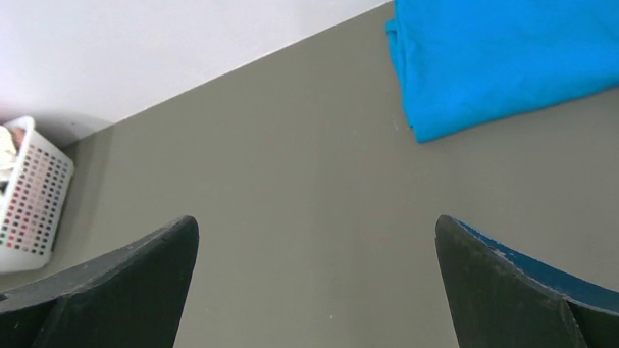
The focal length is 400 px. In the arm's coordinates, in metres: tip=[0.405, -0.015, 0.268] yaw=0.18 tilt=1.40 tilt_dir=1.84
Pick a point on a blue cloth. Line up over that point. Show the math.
Blue cloth: at (545, 26)
Going straight down, the gripper lands at: (451, 319)
Error right in the image ~ 0.134 m
Error up in the image ~ 0.245 m
Image right, in the arm's axes = (cos(yaw), sin(yaw)) = (cos(0.18), sin(0.18)) = (0.984, 0.179)
Image up, in the arm's axes = (-sin(yaw), cos(yaw)) = (-0.179, 0.984)
Move = error right * image right + error up * image up = 0.134 * (0.984, 0.179) + 0.245 * (-0.179, 0.984) = (0.088, 0.265) m
Goal = tip + move = (0.405, -0.015) + (0.088, 0.265) = (0.493, 0.250) m
Distance to move = sqrt(0.088**2 + 0.265**2) = 0.279 m
Lined up before moving (within 0.02 m)? 0.279 >= 0.02, so no
